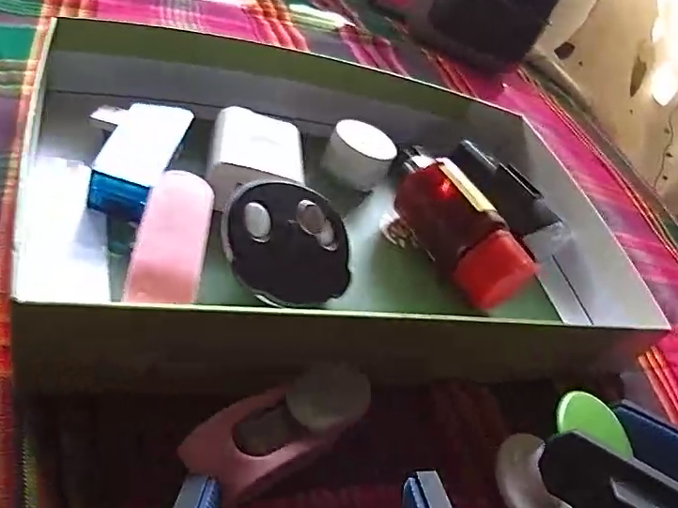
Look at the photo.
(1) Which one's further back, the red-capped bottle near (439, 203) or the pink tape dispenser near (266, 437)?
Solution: red-capped bottle
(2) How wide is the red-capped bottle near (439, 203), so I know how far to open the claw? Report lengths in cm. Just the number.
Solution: 3.1
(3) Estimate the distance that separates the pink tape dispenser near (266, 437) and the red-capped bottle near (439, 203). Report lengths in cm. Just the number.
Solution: 12.1
